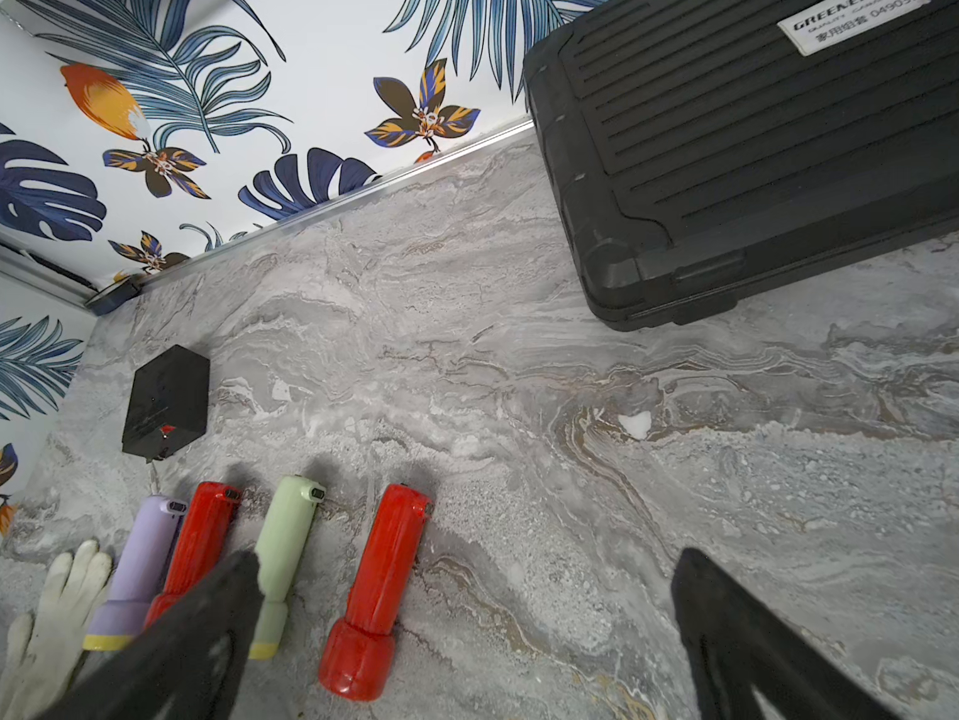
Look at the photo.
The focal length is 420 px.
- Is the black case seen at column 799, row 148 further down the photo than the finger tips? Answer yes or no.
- No.
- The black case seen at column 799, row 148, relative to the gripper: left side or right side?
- Should be right.
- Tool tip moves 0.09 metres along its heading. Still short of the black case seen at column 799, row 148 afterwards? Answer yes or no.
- yes
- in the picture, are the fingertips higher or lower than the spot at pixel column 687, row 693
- The fingertips are higher in the picture.
